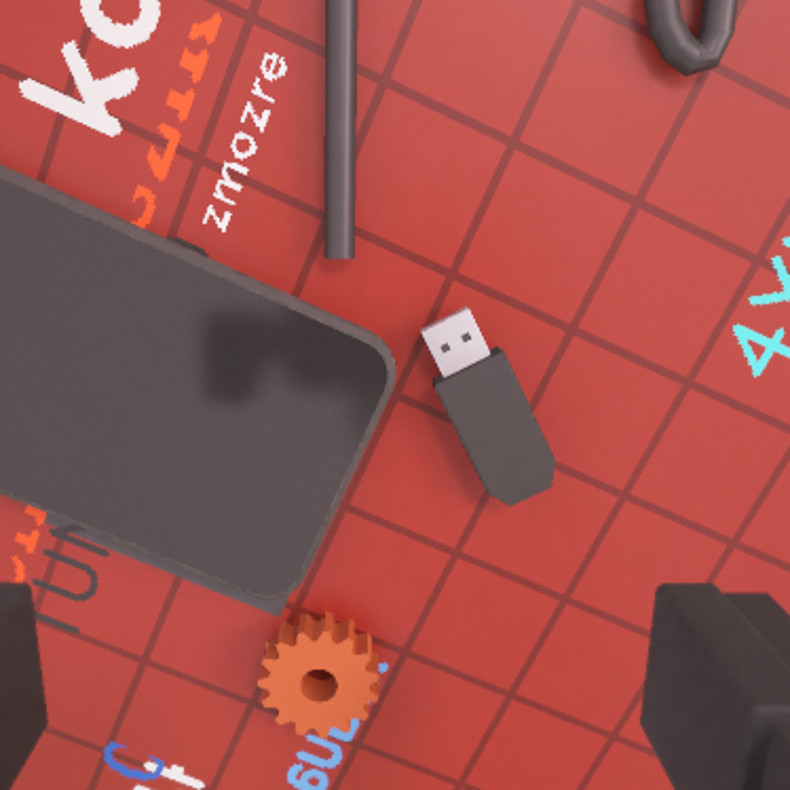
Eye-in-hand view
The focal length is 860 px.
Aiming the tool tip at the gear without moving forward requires 0.011 m to the left and 0.065 m down.
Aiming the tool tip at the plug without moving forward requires 0.032 m to the right and 0.010 m up.
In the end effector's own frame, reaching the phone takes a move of 0.071 m to the left, 0.025 m up and 0.094 m forward.
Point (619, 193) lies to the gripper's right.
